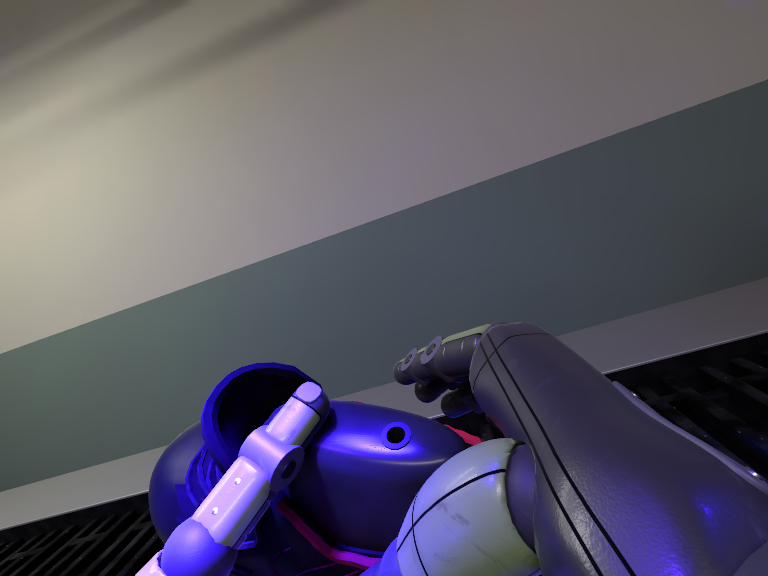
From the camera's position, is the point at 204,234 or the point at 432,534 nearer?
the point at 432,534

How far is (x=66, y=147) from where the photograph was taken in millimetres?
1077

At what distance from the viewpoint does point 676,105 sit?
874 millimetres

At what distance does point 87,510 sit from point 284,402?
815mm

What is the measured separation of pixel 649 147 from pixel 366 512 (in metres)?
1.041

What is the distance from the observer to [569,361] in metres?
0.107

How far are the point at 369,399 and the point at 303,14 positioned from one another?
900 mm

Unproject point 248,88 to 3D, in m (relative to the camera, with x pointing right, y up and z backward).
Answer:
(-0.338, 0.497, -0.989)

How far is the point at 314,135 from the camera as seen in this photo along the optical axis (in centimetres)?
98.6

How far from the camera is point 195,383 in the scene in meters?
1.137

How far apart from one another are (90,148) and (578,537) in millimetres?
1361

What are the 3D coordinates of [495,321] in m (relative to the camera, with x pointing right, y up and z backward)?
(0.280, -0.084, -0.999)

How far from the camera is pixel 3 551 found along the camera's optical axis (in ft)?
2.366

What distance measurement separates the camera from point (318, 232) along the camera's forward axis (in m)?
1.022

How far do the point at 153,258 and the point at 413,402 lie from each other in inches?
33.23

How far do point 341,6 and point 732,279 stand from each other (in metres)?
1.106

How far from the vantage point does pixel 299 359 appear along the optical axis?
108.4 centimetres

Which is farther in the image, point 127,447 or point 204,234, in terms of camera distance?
point 127,447

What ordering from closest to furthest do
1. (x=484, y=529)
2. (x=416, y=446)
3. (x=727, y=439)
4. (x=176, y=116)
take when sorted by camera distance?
(x=484, y=529) < (x=416, y=446) < (x=727, y=439) < (x=176, y=116)

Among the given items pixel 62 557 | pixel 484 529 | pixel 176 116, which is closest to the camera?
pixel 484 529

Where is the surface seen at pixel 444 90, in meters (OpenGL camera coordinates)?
(0.142, 0.463, -0.931)

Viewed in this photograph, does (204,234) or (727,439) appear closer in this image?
(727,439)

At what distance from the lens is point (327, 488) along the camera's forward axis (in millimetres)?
149
